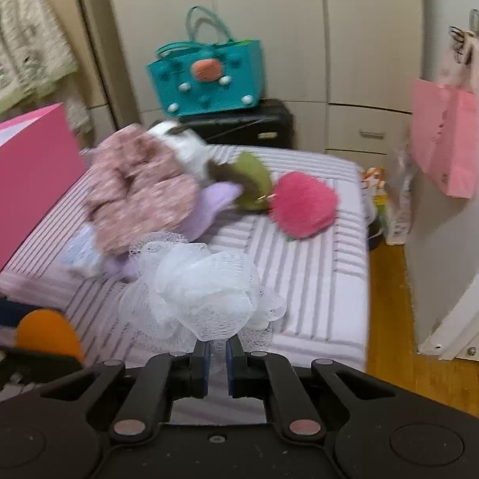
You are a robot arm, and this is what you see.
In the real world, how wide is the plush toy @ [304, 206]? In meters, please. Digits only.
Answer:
0.055
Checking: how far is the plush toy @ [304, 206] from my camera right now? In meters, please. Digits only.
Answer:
0.214
